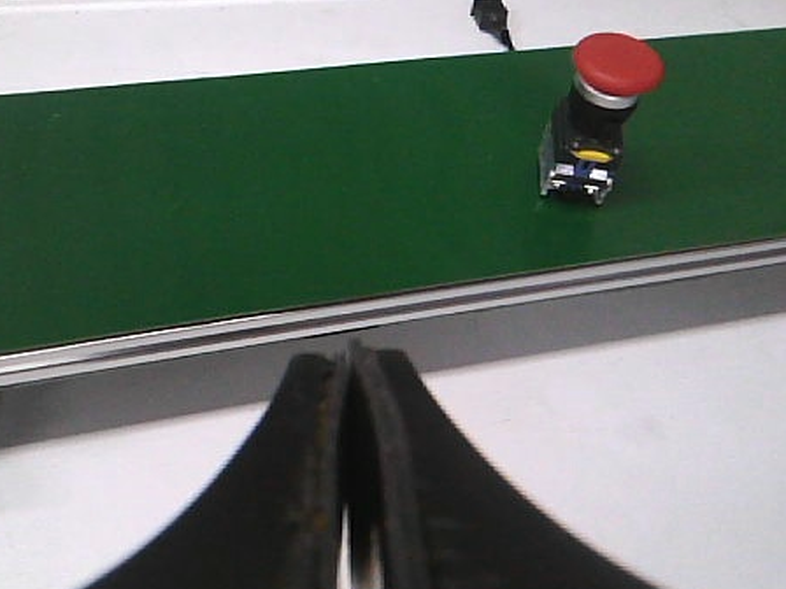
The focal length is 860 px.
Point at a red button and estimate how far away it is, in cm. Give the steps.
Location: (616, 65)
Endpoints: (576, 64), (664, 64)
Apparent size = 664 − 576 = 88 px
Real size ≈ 3.7 cm
Depth = focal length × real size ÷ apparent size = 860 × 3.7 ÷ 88 = 36.2 cm
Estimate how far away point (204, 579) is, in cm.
6.5
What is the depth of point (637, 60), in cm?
36.4
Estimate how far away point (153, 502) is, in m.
0.363
